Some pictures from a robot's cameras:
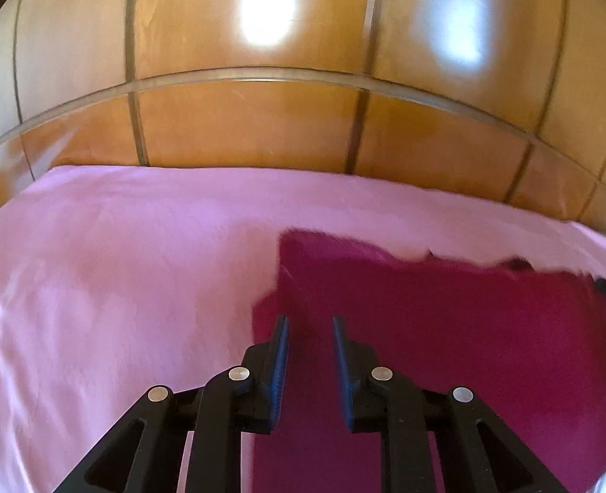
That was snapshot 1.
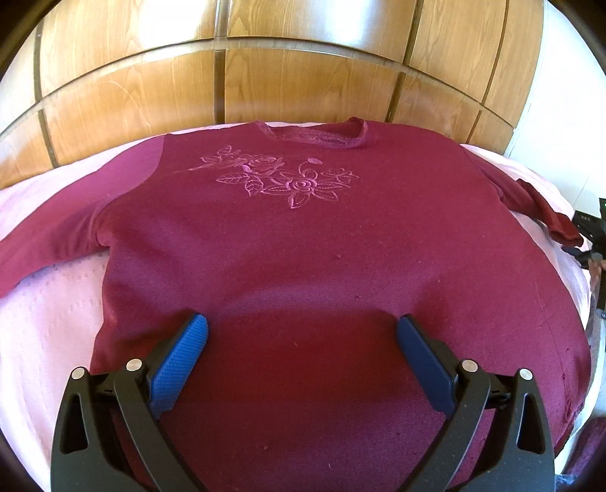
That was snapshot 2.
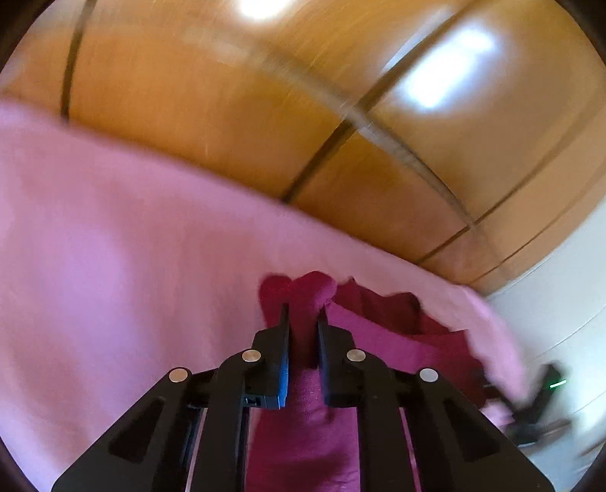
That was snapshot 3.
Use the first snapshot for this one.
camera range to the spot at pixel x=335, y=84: 0.330m.
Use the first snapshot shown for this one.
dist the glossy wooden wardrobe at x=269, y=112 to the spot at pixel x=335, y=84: 0.104m.
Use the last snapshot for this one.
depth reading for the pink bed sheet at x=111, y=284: 0.128m.
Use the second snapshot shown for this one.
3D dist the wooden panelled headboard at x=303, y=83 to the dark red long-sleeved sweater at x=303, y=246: 0.390m.
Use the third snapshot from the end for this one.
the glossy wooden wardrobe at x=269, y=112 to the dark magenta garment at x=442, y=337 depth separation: 0.179m.
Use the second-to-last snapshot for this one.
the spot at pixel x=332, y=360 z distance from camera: 0.100m.
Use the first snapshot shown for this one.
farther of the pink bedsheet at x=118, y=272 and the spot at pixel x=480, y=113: The spot at pixel x=480, y=113.
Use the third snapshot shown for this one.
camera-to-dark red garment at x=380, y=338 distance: 0.198m.
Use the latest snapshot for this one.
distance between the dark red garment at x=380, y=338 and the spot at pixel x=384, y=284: 0.167m.
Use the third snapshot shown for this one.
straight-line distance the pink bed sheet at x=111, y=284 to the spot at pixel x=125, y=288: 0.011m.
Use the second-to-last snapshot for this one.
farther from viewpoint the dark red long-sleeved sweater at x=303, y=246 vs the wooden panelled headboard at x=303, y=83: The wooden panelled headboard.
